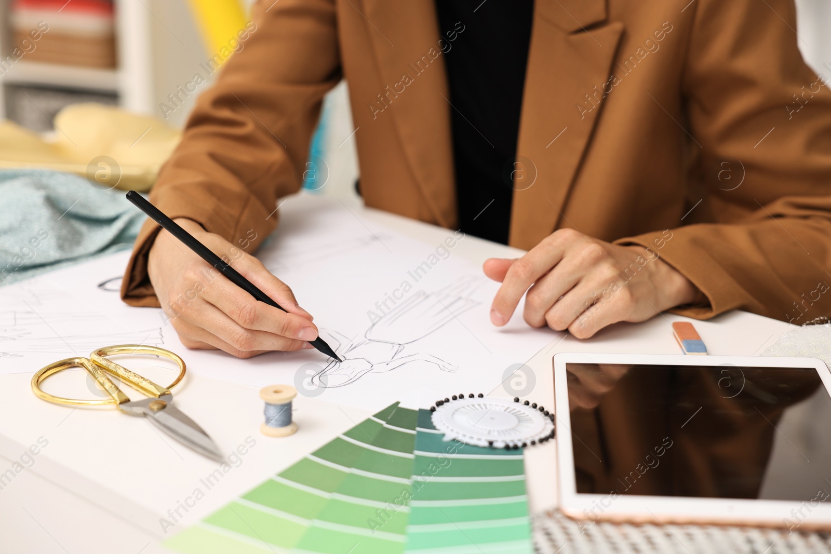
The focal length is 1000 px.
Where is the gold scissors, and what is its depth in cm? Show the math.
Location: (141, 384)
Opposite edges: (56, 361), (223, 458)
Span in pixels = sqrt((223 - 56)**2 + (458 - 361)**2) = 193 px
Physical span ~ 10.9 cm
Depth = focal length * physical span / span in pixels = 1000 * 10.9 / 193 = 56.5 cm
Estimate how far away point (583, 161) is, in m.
0.877
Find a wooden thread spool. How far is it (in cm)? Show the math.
Location: (278, 410)
Opposite edges: (278, 384), (278, 436)
Span in pixels = 436 - 384 = 52 px
Physical span ~ 2.8 cm
Depth = focal length * physical span / span in pixels = 1000 * 2.8 / 52 = 53.8 cm
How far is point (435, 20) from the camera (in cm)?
92.0
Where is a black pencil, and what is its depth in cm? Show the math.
Location: (214, 260)
Opposite edges: (129, 192), (342, 360)
Span in pixels = sqrt((342 - 129)**2 + (360 - 192)**2) = 271 px
Physical span ~ 17.3 cm
Depth = focal length * physical span / span in pixels = 1000 * 17.3 / 271 = 63.8 cm
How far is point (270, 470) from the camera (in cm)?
52.1
